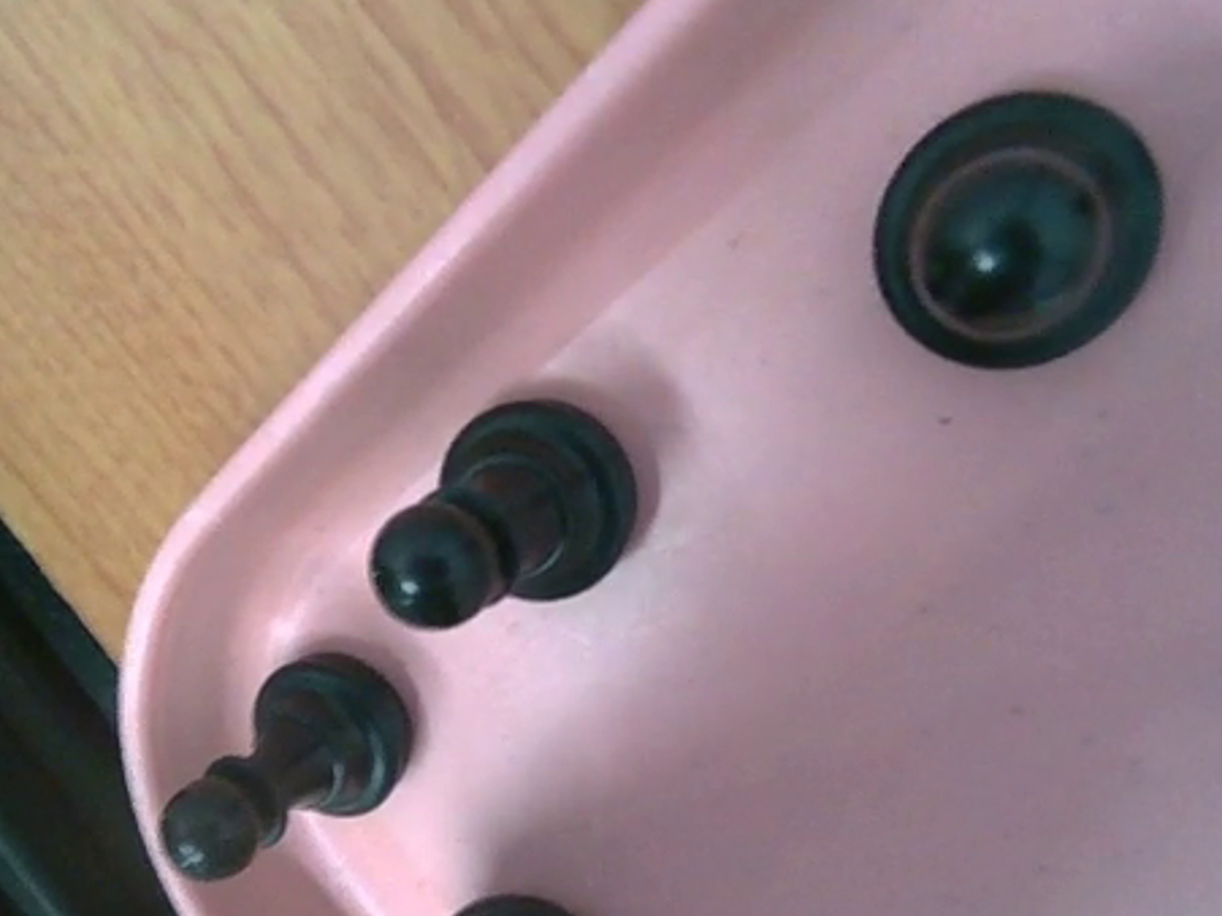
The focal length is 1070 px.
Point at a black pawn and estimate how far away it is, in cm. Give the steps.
Location: (331, 754)
Edges: (164, 816), (401, 703)
Apparent size = √((401 - 164)² + (816 - 703)²) = 263 px
True size ≈ 2.3 cm
Distance = focal length × true size / apparent size = 1070 × 2.3 / 263 = 9.4 cm
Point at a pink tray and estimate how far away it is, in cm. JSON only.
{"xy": [957, 727], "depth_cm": 7.8}
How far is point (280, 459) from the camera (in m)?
0.081
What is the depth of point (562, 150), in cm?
6.4
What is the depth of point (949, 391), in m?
0.071
